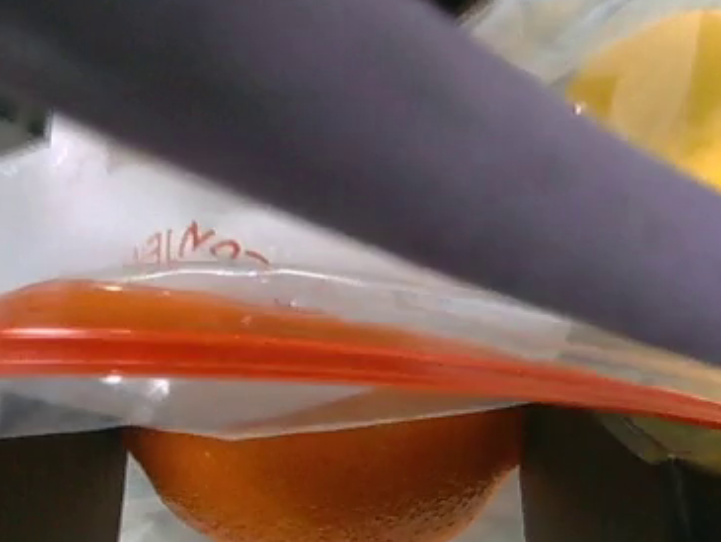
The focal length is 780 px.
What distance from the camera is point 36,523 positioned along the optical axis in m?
0.056

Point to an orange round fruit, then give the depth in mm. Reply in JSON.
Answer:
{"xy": [324, 483], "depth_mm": 121}

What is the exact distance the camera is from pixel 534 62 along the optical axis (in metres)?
0.175

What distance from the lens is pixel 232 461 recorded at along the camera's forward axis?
0.384 ft

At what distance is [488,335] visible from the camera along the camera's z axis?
10.6 cm

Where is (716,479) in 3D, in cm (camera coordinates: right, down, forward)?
(1.5, 0.9, 3.4)

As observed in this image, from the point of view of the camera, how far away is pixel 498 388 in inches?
3.56

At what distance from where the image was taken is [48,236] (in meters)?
0.176

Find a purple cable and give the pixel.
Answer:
(206,76)

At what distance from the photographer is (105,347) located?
0.095 m

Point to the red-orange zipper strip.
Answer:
(206, 343)

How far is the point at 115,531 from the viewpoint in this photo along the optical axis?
0.073 meters
